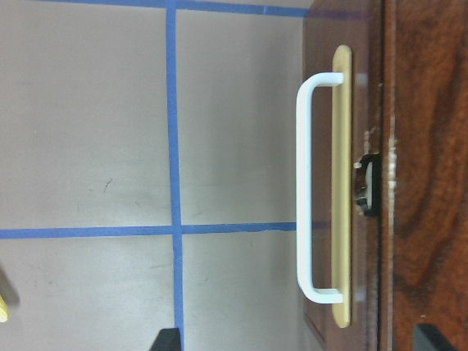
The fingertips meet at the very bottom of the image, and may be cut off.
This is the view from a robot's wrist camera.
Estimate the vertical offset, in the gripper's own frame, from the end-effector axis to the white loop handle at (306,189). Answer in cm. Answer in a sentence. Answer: The gripper's vertical error to the white loop handle at (306,189), expressed in its own frame, is 5.1 cm up.
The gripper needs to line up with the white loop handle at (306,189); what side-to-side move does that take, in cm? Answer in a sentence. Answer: The TCP must translate sideways to align with the white loop handle at (306,189), by 1.7 cm to the right.
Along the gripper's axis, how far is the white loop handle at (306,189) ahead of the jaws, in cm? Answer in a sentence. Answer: Moving straight along its axis, the tool tip reaches the level of the white loop handle at (306,189) after 12.1 cm.
